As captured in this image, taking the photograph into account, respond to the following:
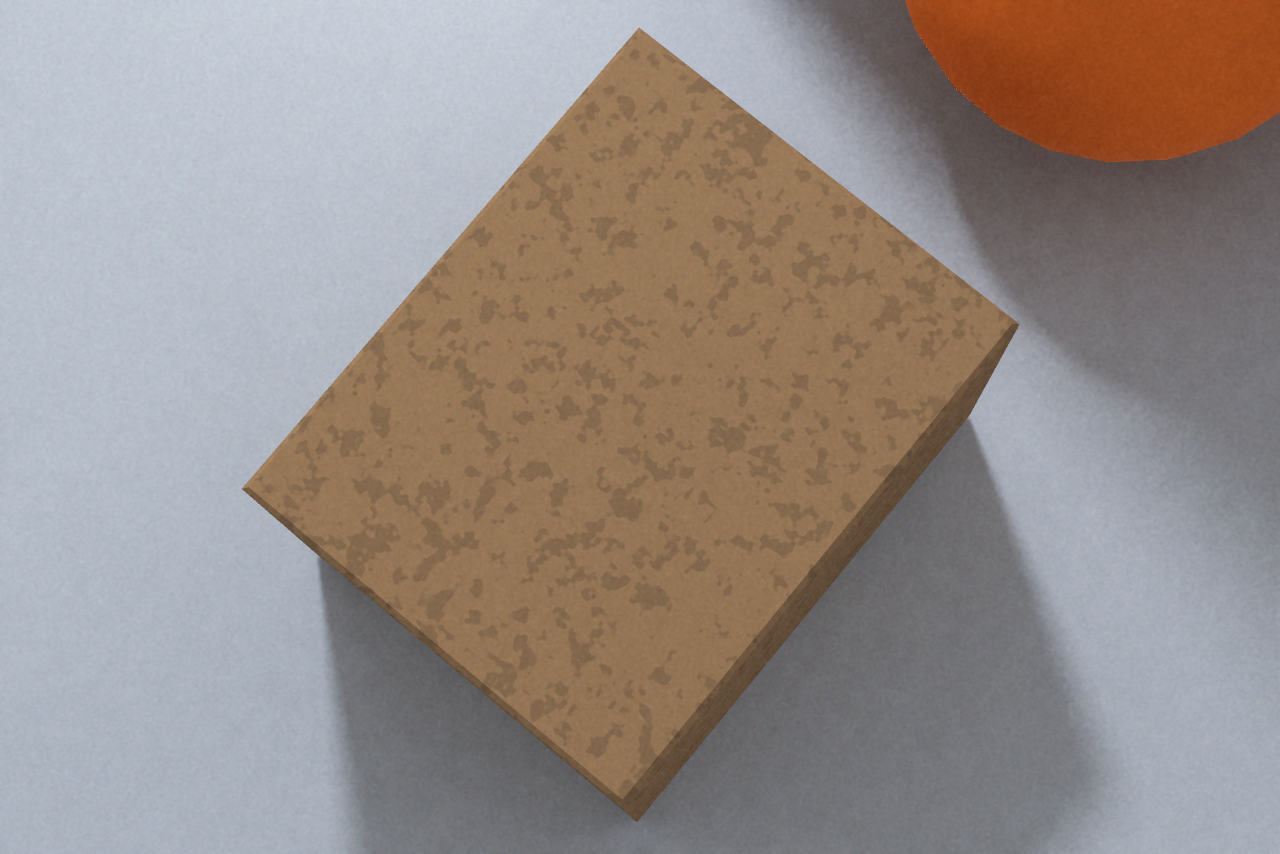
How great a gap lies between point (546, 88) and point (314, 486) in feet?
0.35

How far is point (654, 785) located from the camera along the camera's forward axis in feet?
1.18

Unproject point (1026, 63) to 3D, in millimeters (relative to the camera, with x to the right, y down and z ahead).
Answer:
(57, -54, 367)

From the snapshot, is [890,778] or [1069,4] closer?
[1069,4]

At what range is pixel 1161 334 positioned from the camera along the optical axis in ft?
1.34

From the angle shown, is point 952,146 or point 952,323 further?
point 952,146

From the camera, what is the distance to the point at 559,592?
1.101 ft

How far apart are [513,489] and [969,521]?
3.83 inches

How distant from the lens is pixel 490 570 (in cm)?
33.7

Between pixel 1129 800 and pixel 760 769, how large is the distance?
59 millimetres

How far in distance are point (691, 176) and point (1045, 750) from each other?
116 mm

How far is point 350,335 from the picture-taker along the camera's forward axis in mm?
413

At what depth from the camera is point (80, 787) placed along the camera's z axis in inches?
15.76

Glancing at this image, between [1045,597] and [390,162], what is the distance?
0.13 meters

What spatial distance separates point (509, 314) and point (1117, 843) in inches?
5.31

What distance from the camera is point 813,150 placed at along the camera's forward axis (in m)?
0.42

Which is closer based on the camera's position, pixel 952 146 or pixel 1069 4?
pixel 1069 4

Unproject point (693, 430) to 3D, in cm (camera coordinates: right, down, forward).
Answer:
(0.7, 0.0, 33.9)

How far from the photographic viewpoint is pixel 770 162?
0.35 metres

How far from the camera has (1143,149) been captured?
0.38m

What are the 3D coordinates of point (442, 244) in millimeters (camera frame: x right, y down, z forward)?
(-33, -31, 415)
